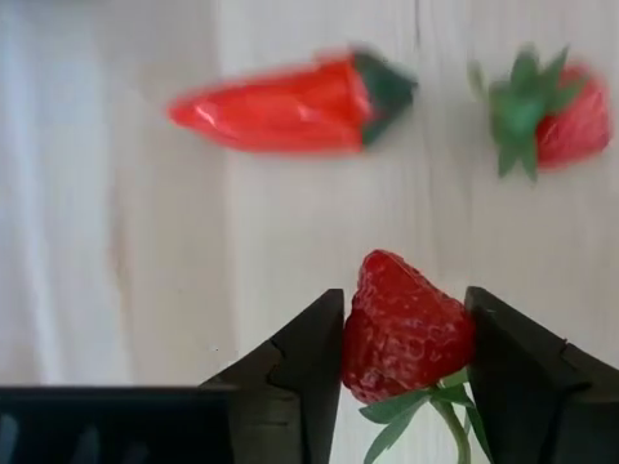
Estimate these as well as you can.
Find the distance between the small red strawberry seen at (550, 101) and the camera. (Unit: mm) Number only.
119
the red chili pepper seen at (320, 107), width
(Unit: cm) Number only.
2.6
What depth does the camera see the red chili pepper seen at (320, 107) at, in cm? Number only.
12.4
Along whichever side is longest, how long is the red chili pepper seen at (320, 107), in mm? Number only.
68
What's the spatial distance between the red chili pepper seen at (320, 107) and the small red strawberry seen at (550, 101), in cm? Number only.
6.6
